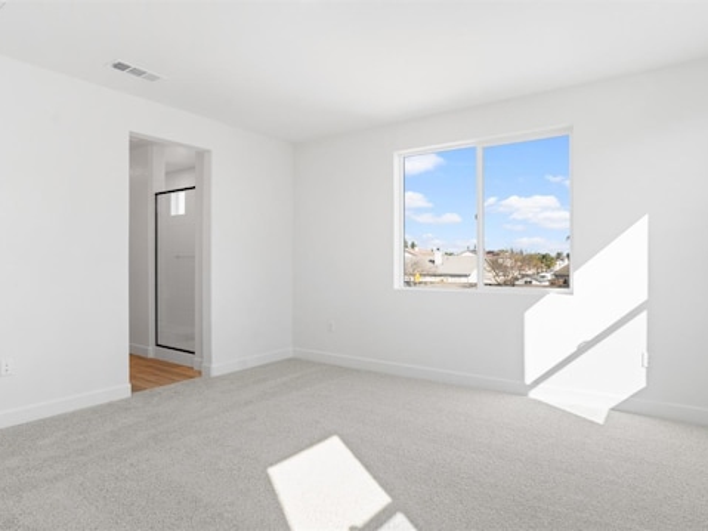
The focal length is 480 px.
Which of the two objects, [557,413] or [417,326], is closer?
[557,413]

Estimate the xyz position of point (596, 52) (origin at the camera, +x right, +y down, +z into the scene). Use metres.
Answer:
(1.62, -1.42, 3.16)

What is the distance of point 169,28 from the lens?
2879 millimetres

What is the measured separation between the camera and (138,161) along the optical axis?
5925 millimetres

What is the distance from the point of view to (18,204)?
3.34 m

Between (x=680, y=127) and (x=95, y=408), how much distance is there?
474 cm

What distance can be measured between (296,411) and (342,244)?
2126mm

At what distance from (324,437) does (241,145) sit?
3.21 m

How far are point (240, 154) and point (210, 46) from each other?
1.92 meters

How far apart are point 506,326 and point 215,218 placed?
2.94 metres

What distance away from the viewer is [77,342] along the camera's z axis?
12.0ft

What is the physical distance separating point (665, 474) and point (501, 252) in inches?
86.3

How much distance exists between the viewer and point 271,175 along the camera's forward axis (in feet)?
17.6

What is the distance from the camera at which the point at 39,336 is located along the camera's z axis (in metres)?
3.45

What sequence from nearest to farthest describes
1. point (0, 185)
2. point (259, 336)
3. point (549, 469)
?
point (549, 469) → point (0, 185) → point (259, 336)

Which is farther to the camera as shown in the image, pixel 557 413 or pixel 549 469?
pixel 557 413

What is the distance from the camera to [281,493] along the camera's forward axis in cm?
230

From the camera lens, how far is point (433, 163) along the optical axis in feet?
15.4

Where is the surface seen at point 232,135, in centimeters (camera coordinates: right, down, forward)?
(-124, -133, 491)

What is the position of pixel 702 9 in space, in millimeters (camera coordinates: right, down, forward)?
(1950, -1429, 2641)

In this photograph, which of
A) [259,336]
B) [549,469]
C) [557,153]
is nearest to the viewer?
[549,469]

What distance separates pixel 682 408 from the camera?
3.32m

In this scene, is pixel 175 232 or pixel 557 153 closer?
pixel 557 153
